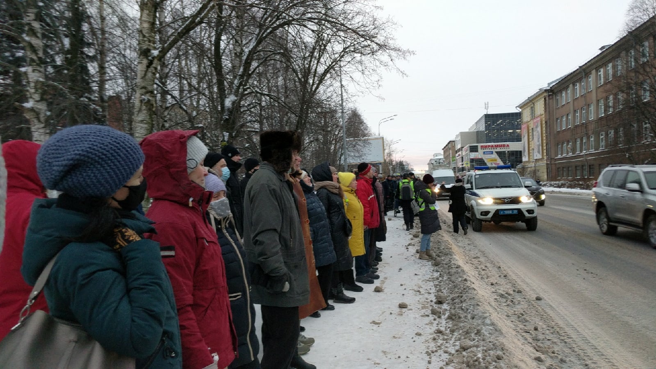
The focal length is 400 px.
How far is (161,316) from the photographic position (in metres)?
1.46

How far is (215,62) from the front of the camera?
11273 mm

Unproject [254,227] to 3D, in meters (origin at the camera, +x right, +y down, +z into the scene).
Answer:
(-0.53, 0.31, 2.88)

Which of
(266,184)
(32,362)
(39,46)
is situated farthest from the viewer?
(39,46)

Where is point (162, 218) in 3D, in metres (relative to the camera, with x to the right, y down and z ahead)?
(-0.83, 0.17, 1.99)

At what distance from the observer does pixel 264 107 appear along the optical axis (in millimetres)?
13570

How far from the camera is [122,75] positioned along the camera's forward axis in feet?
38.2

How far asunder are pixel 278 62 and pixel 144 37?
7.93 metres

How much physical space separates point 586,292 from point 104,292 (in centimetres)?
675

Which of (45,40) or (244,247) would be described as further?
(45,40)

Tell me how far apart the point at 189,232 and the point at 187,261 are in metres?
0.15

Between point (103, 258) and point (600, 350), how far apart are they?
4677 mm

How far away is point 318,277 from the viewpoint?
453 centimetres

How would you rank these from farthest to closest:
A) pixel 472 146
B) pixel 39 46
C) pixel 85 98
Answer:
pixel 472 146 > pixel 85 98 > pixel 39 46

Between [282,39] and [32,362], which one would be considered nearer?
[32,362]

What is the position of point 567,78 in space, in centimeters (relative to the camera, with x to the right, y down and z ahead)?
(3080, -1365, 5134)

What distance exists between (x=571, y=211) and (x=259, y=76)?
14.8 metres

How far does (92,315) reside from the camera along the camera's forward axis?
1.30 meters

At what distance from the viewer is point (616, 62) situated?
3631 centimetres

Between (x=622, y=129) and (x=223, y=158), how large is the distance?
37147mm

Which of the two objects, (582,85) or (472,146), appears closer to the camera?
(582,85)

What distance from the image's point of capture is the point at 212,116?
30.9ft

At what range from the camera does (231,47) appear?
12.9m
